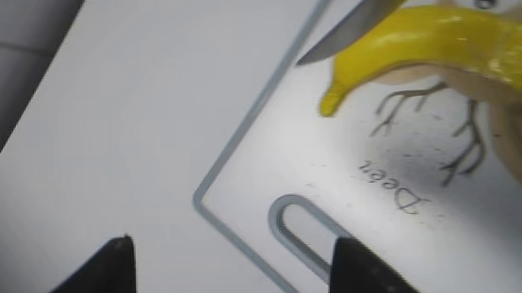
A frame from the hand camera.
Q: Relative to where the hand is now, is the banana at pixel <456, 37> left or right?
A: right
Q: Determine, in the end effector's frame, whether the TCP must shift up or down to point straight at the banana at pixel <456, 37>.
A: up
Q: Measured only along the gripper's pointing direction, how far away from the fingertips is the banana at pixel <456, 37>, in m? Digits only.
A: 0.171
